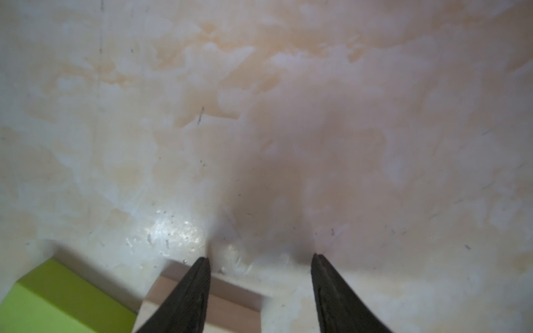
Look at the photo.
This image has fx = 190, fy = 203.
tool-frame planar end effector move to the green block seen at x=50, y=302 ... 96 mm left and 4 mm down
